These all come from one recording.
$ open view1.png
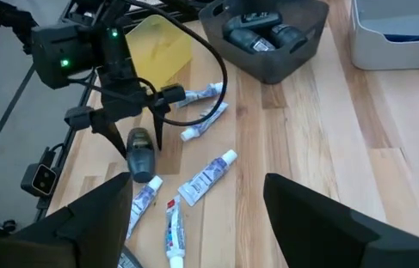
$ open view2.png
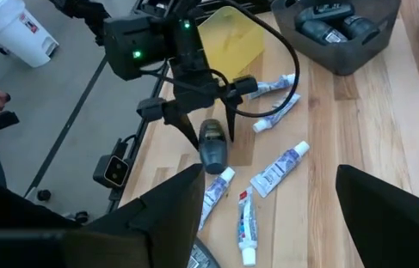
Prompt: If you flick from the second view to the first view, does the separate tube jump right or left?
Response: Left

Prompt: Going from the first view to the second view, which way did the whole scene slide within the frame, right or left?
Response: Right

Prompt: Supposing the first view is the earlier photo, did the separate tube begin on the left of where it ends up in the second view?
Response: Yes

